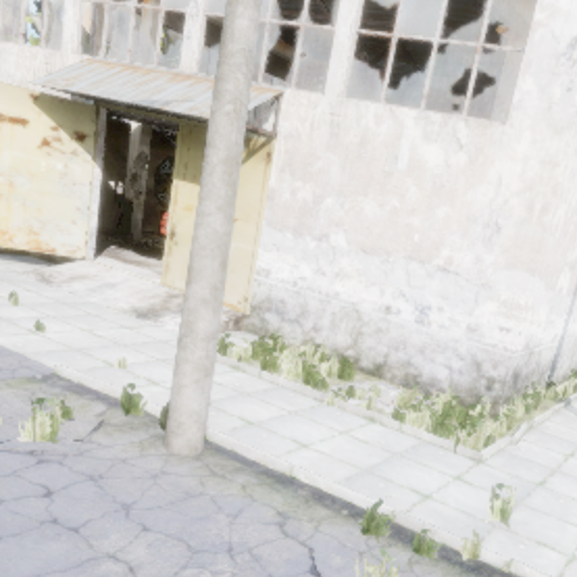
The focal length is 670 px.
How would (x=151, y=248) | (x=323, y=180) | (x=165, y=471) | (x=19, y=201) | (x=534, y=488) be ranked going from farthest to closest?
(x=151, y=248) → (x=19, y=201) → (x=323, y=180) → (x=534, y=488) → (x=165, y=471)

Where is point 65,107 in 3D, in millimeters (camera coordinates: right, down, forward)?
(-5282, -4219, 18704)

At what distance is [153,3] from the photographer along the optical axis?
23794 mm

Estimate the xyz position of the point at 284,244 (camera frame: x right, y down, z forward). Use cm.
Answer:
(-1, -87, 1558)

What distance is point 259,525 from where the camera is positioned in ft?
22.9

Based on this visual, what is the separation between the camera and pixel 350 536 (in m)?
7.02

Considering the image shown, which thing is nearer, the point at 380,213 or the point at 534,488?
the point at 534,488

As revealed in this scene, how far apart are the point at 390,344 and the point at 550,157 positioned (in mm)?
4796

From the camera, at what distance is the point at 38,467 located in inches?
302

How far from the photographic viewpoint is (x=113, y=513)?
686 cm

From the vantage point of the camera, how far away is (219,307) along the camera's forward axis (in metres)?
8.48

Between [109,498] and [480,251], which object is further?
[480,251]

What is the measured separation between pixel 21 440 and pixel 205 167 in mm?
3820

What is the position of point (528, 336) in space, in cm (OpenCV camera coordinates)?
(482, 96, 1289)

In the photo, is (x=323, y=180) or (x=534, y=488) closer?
(x=534, y=488)

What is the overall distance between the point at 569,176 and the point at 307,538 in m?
8.80

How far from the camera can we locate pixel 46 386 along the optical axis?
10.3 metres

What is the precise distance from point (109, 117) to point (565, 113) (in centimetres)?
1637

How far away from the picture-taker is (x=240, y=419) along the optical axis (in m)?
10.2

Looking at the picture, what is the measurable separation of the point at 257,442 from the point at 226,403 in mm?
1618

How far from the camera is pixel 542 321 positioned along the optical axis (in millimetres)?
13517

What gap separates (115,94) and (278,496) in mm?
11347

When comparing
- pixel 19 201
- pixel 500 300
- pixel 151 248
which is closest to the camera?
pixel 500 300
